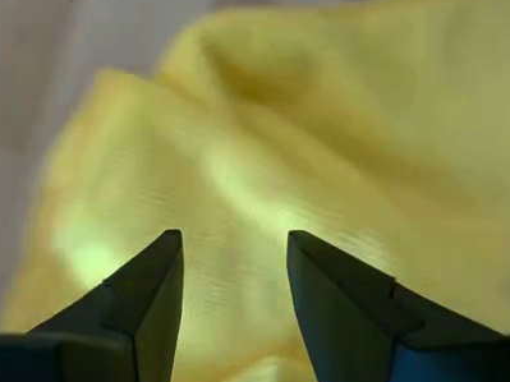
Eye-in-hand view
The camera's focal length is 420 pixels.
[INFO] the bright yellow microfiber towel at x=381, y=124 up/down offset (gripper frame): up by 1.8 cm
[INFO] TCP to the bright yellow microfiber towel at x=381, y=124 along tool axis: 6.5 cm
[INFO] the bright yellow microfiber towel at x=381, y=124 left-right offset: right by 6.2 cm
